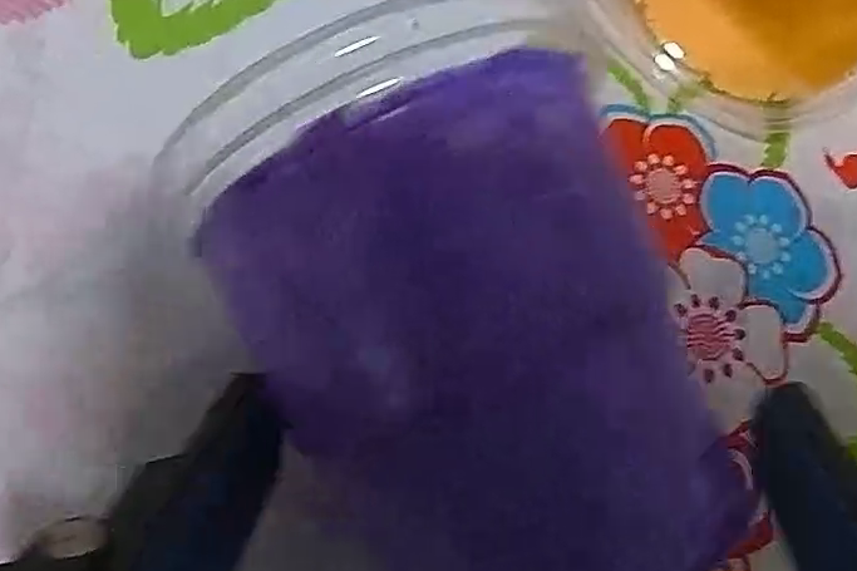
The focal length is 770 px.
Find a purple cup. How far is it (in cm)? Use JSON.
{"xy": [433, 265], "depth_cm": 8.9}
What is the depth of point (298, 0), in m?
0.184
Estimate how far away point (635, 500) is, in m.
0.093
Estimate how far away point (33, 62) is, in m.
0.156
